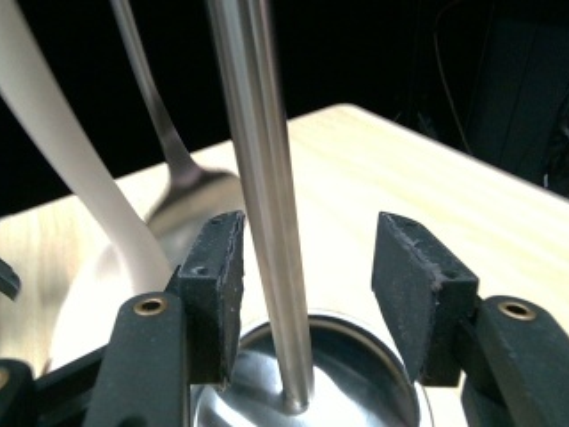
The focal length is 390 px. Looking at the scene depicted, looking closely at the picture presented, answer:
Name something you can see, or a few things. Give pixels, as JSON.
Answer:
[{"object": "metal spoon", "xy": [187, 191]}, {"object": "pale ladle", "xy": [27, 107]}]

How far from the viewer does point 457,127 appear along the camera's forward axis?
135.8 cm

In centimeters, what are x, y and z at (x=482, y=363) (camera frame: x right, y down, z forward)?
(3.4, 2.6, 6.7)

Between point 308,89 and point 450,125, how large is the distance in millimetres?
532

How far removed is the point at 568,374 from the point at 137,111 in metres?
1.102

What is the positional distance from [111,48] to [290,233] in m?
0.967

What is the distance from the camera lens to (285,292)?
0.164m

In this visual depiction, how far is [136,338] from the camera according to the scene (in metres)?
0.059

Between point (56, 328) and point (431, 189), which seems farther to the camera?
point (431, 189)

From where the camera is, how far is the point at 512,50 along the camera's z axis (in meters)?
1.115

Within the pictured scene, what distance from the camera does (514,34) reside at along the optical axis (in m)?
1.091

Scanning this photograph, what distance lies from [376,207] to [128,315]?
0.347m

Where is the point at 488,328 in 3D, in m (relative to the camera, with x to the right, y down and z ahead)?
(0.034, 0.019, 0.065)

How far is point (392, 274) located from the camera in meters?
0.090

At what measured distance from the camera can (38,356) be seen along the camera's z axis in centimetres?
28.2

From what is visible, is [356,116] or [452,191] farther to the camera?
[356,116]

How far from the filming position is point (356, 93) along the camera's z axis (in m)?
1.341

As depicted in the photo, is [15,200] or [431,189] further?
[15,200]
